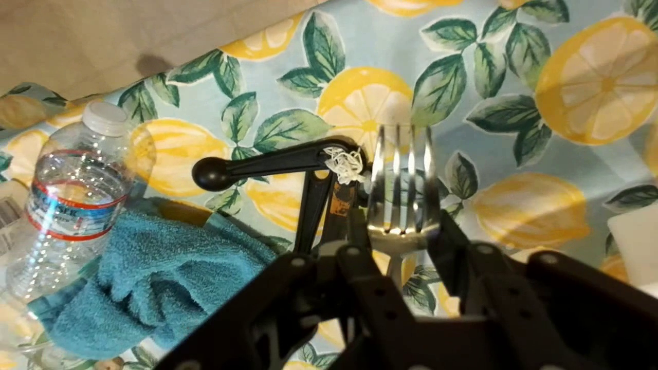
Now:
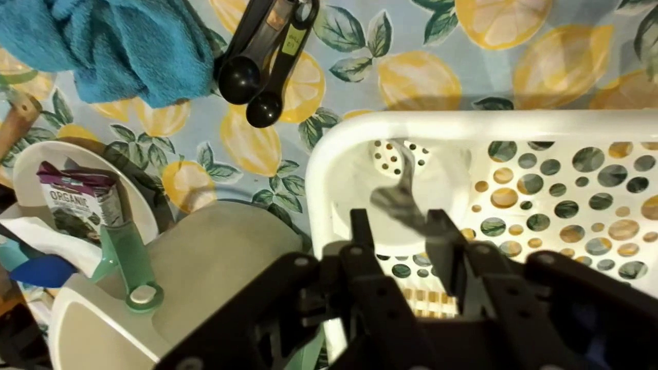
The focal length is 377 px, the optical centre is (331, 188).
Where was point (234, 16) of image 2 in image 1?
[290, 215]
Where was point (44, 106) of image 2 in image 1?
[127, 358]
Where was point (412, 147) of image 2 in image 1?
hidden
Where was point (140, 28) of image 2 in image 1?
[204, 274]
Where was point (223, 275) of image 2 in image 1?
out of view
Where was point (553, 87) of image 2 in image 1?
out of view
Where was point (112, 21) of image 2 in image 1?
[174, 280]
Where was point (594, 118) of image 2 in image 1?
out of view
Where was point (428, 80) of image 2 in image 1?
[538, 199]
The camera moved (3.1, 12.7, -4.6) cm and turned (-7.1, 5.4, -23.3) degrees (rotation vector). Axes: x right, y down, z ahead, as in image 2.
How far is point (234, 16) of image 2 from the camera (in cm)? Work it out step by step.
Same point in image 1: (290, 215)
Lens distortion: small
With the camera's turn undone = (290, 215) rotated by (7.1, -5.4, 23.3) degrees = (256, 144)
Disparity in y = 144 - 16 = 128 px
Pixels from centre = 144 - 188 = -44 px
Depth = (focal length * move down - pixels from centre * move ahead) / disparity = (377 * 12.7 - (-44) * (-4.6)) / 128 = (4787.9 - 202.4) / 128 = 4585.5 / 128 = 35.8 cm
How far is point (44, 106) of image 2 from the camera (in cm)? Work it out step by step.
Same point in image 1: (127, 358)
Lens distortion: small
With the camera's turn undone = (127, 358) rotated by (7.1, -5.4, 23.3) degrees = (43, 212)
Disparity in y = 212 - 106 = 106 px
Pixels from centre = 212 - 188 = 24 px
Depth = (focal length * move down - pixels from centre * move ahead) / disparity = (377 * 12.7 - 24 * (-4.6)) / 106 = (4787.9 - (-110.4)) / 106 = 4898.3 / 106 = 46.2 cm
